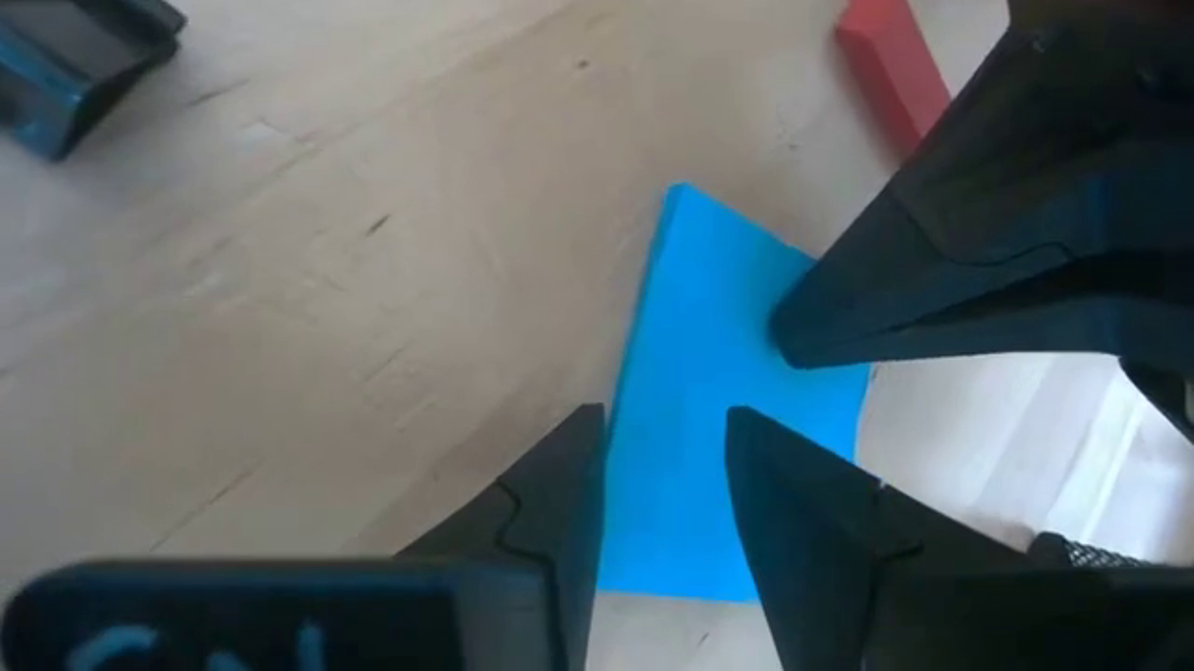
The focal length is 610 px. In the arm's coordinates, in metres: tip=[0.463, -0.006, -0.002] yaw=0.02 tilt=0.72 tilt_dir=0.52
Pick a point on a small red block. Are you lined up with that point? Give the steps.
Small red block: pixel (887, 68)
Where the gripper would land if it went straight down: (650, 435)
Gap right in the image ~ 0.065 m
Gap up in the image ~ 0.078 m
Image right, in the arm's axes = (cos(yaw), sin(yaw)) = (cos(0.02), sin(0.02)) = (1.000, 0.020)
Image up, in the arm's axes = (-sin(yaw), cos(yaw)) = (-0.020, 1.000)
Move = gap right * image right + gap up * image up = 0.065 * (1.000, 0.020) + 0.078 * (-0.020, 1.000) = (0.063, 0.079) m
Target = tip + move = (0.463, -0.006) + (0.063, 0.079) = (0.526, 0.073) m
Length of the move = sqrt(0.063**2 + 0.079**2) = 0.101 m
Lined up (within 0.02 m)? 0.101 >= 0.02, so no
